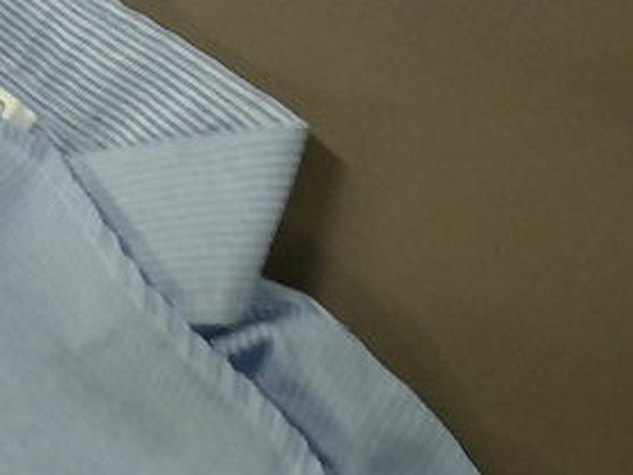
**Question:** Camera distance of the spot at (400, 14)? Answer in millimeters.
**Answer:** 222mm

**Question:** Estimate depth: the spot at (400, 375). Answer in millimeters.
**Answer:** 208mm

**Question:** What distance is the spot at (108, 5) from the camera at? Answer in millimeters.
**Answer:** 235mm

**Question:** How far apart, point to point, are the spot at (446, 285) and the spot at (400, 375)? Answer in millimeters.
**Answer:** 20mm

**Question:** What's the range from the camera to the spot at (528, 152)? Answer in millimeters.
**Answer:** 205mm

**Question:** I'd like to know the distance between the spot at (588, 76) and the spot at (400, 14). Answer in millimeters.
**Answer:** 41mm

